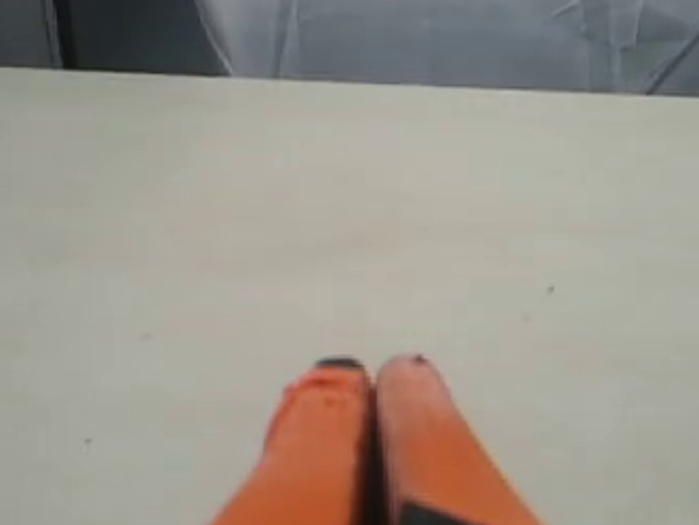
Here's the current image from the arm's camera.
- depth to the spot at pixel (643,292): 48.4 cm
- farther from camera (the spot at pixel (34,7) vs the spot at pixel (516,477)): the spot at pixel (34,7)
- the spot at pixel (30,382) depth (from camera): 42.4 cm
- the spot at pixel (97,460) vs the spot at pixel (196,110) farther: the spot at pixel (196,110)
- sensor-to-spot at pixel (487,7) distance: 72.9 cm
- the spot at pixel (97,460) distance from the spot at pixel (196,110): 29.6 cm
